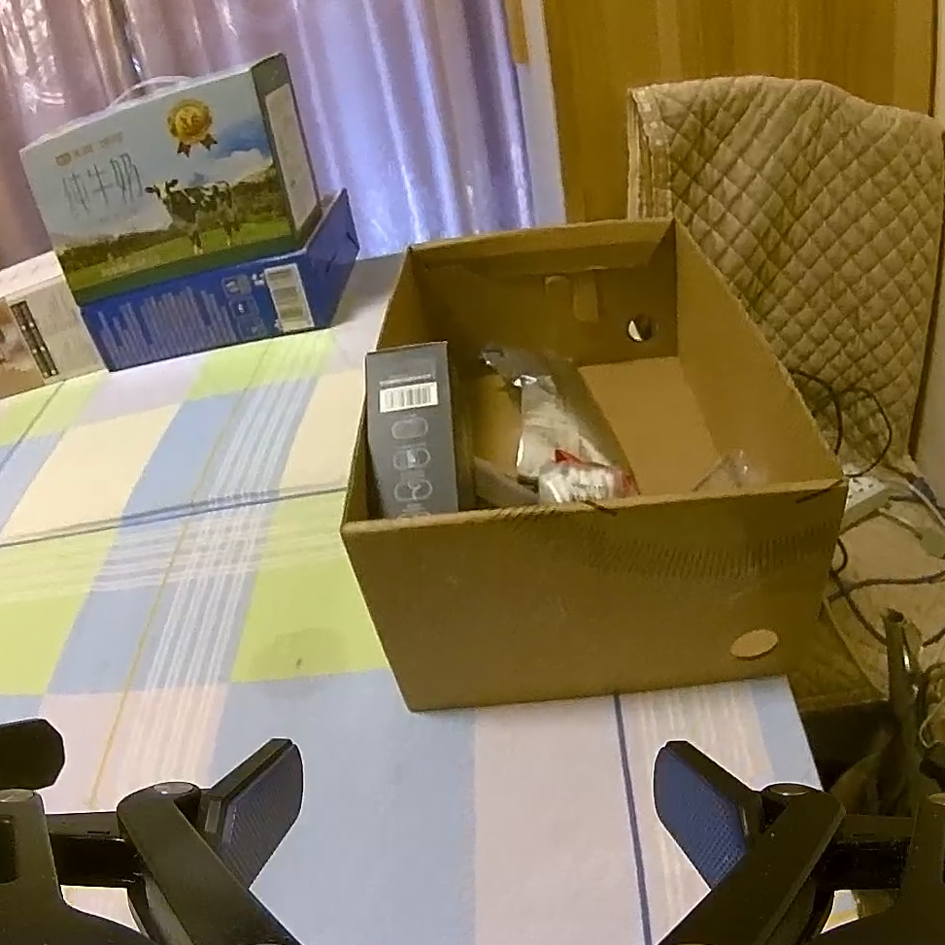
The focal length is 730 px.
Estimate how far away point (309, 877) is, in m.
0.326
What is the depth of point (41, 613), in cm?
49.2
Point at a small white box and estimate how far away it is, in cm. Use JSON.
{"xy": [23, 329], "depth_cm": 70.8}
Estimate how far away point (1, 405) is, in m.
0.763
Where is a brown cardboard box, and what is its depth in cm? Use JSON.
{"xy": [676, 584], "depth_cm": 31.1}
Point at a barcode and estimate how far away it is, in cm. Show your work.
Position in the image: (407, 395)
Endpoints: (379, 401), (437, 392)
Apparent size = √((437 - 379)² + (401 - 392)²) = 59 px
Actual size ≈ 2.9 cm
Depth = focal length · actual size / apparent size = 730 · 2.9 / 59 = 35.9 cm
